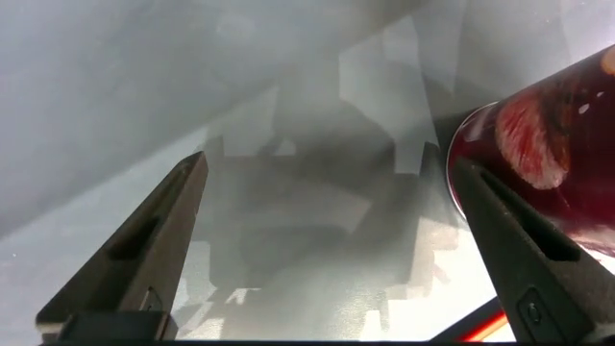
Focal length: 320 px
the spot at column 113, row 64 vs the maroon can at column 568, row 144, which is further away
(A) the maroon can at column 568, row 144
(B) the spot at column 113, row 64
(B)

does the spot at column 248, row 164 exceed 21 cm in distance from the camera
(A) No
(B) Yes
(A)

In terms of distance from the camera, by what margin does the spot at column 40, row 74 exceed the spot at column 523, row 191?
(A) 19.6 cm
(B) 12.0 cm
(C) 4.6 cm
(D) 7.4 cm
(C)

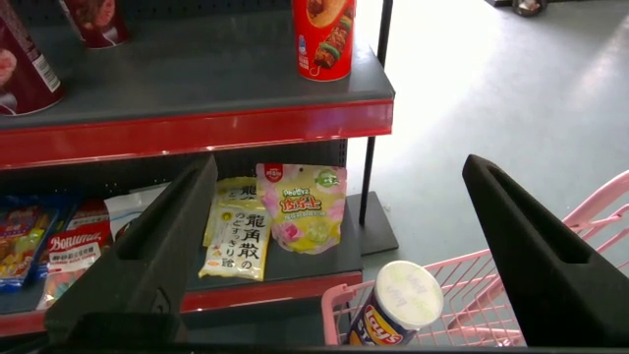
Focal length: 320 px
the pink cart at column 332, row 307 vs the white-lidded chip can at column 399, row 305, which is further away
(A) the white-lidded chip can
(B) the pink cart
(B)

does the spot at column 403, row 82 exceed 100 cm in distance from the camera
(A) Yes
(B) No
(A)

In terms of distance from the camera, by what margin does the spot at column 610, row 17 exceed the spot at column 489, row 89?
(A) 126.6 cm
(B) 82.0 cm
(B)

